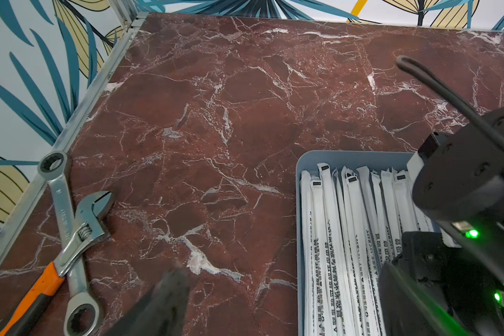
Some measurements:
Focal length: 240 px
(1) To get my fingers lined up with the straws near column 333, row 242, which way and how far do I move sideways?
Solution: Right: 58 millimetres.
(2) What is the separation between the fingertips and the orange-handled adjustable wrench near column 74, row 252?
Solution: About 294 millimetres.
(3) How far forward of the tool tip is the straws near column 333, row 242, along the tool axis?
Solution: About 134 millimetres.
